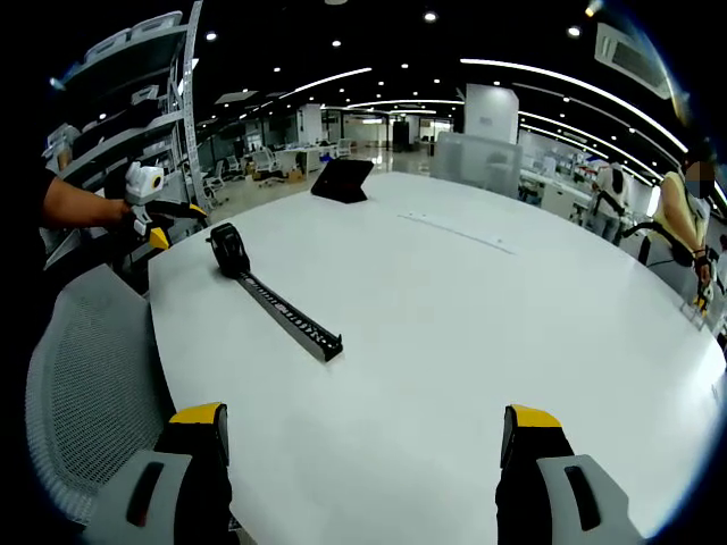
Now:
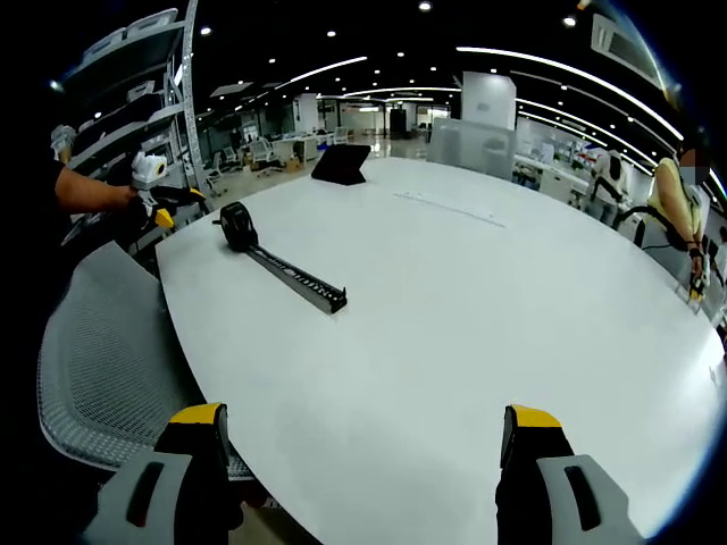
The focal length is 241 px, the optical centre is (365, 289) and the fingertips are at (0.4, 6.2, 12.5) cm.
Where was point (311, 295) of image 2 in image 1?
[303, 339]
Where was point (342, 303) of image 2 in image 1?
[337, 351]
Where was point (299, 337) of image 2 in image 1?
[292, 377]
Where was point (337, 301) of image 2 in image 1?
[332, 349]
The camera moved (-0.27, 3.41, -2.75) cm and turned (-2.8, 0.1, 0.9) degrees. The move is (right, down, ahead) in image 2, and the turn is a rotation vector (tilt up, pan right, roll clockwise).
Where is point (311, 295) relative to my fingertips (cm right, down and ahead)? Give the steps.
Same point in image 1: (303, 339)
Lens distortion: small
Without the rotation = (303, 339) rotated by (2.8, -0.1, -0.9) degrees = (304, 328)
Disparity in y = 328 - 295 = 33 px
Pixels from centre = 328 - 289 = 39 px
Depth = (focal length * move down - pixels from centre * move ahead) / disparity = (241 * 3.41 - 39 * (-2.75)) / 33 = (821.81 - (-107.25)) / 33 = 929.06 / 33 = 28.2 cm
Right of the camera ~ -6.5 cm
Down from the camera ~ 0.8 cm
From the fingertips = (right, down, depth) - fingertips = (-6.5, 0.8, 28.2) - (0.4, 6.2, 12.5) = (-6.9, -5.4, 15.7) cm
Is that point where the fingertips would close? no
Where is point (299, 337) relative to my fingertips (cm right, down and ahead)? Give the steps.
Same point in image 1: (292, 377)
Lens distortion: too large to triangulate
Depth ~ 24.6 cm
Right of the camera ~ -7.1 cm
Down from the camera ~ 5.1 cm
From the fingertips = (right, down, depth) - fingertips = (-7.1, 5.1, 24.6) - (0.4, 6.2, 12.5) = (-7.5, -1.1, 12.1) cm
Is that point where the fingertips would close? no
